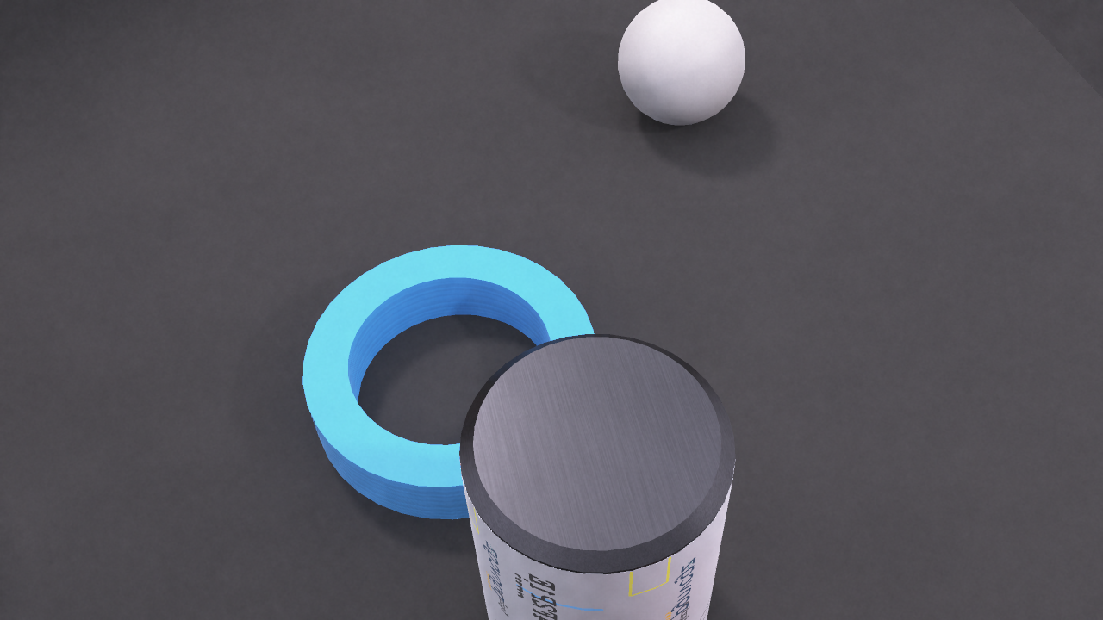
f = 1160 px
[request] Where along the depth axis is the ball located at [681, 60], counting from the camera?
[reply] 49.5 cm, roughly.
[request] The point at [848, 556] is how far from the camera?
[reply] It's about 40.5 cm away.
[request] Is the point at [561, 303] or is the point at [635, 594] the farther one from the camera?
[reply] Probably the point at [561, 303].
[request] Camera-to-can located at [597, 483] range?
[reply] The camera is 30.1 cm from the can located at [597, 483].
[request] Depth estimate for the point at [465, 437], please.
[reply] About 31.4 cm.
[request] Answer this for the image: the point at [688, 511] closer to the camera than the point at [1098, 128]?
[reply] yes
[request] Report the depth value at the point at [602, 417].
[reply] Somewhere near 31.4 cm.
[request] What is the distance between the ball located at [681, 60] and the can located at [597, 483], measured point to point?
[reply] ~24.9 cm
